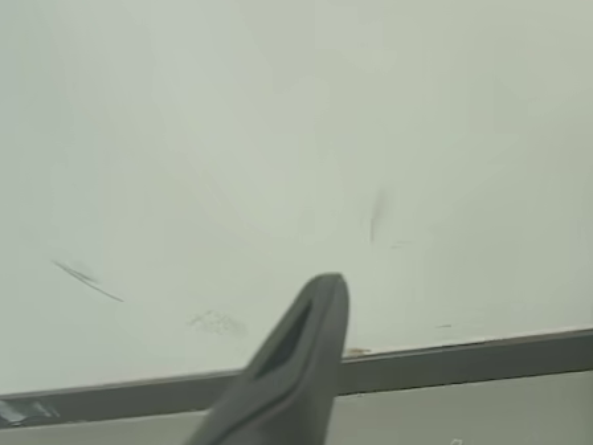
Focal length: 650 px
Can you estimate how far the spot at (x=253, y=254) is from the dark baseboard near (x=123, y=399)? (Unit: cm) Number only.
=> 26.0
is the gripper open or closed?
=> Can't tell for sure, only one dark grey finger-like part is clearly visible.
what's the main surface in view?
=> plain whitish surface with scuff marks
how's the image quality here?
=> It's a bit soft and low-res, with fairly even, dull lighting.
Distance, the spot at (x=519, y=347) to the spot at (x=530, y=281)? (Unit: cm) Number only.
=> 7.4
